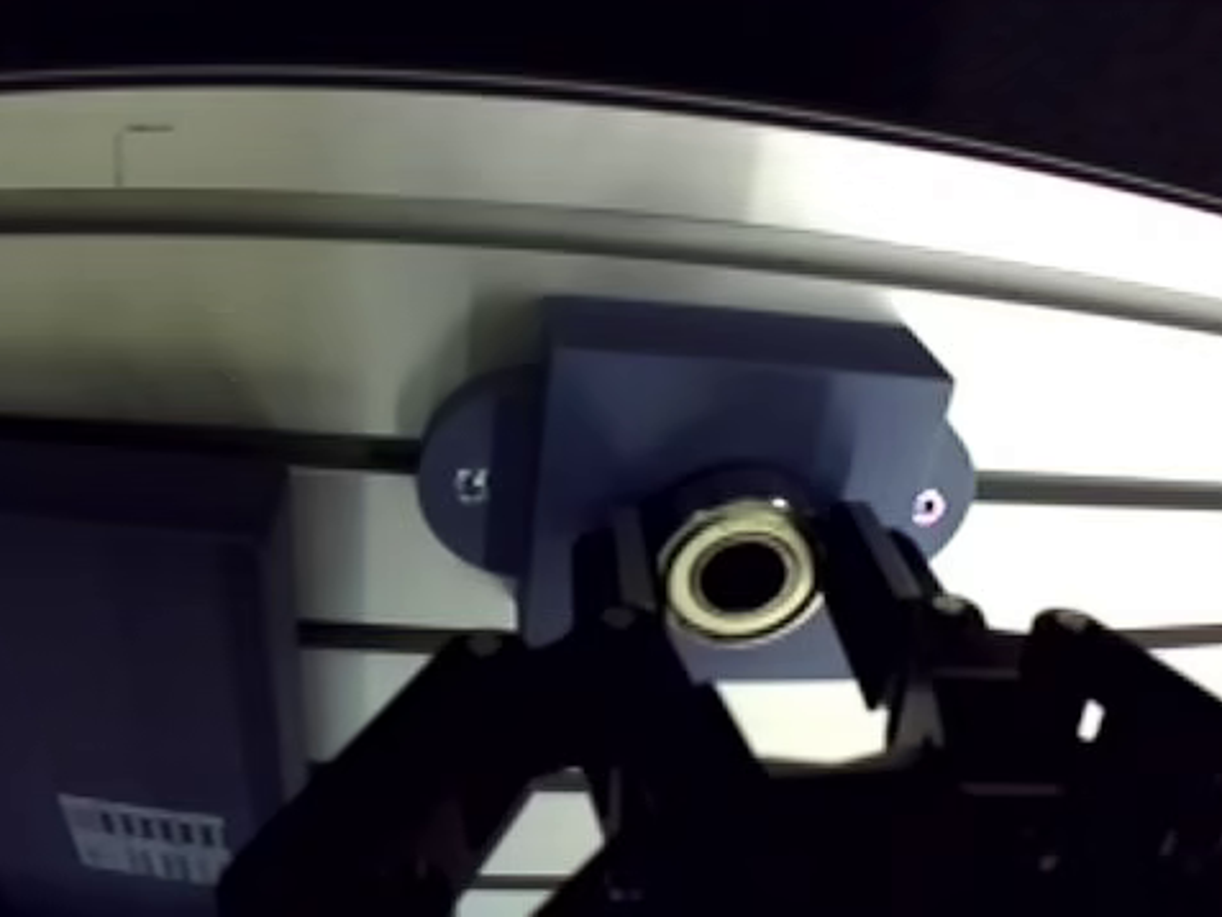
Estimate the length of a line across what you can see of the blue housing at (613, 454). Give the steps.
True span: about 10.4 cm
Edges: (420, 499), (950, 378)
Apparent span = sqrt((950 - 420)^2 + (499 - 378)^2) = 544 px
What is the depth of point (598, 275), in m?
0.18
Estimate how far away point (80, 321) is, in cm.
17.8
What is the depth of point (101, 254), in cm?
17.2
